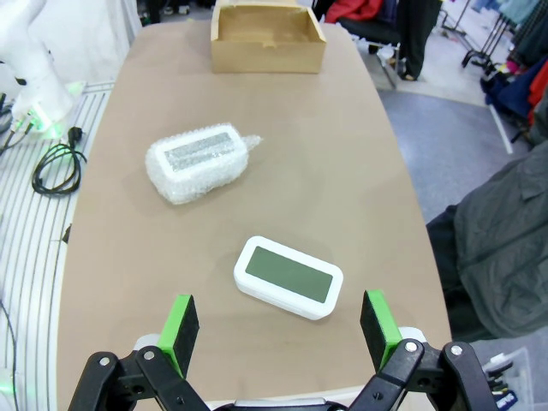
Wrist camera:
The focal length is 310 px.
Report the depth value at the spot at pixel [399, 45]. -> about 2.046 metres
Report the depth value at the spot at pixel [454, 13]. -> about 3.239 metres
Report the depth value at the spot at pixel [86, 65]. -> about 1.588 metres
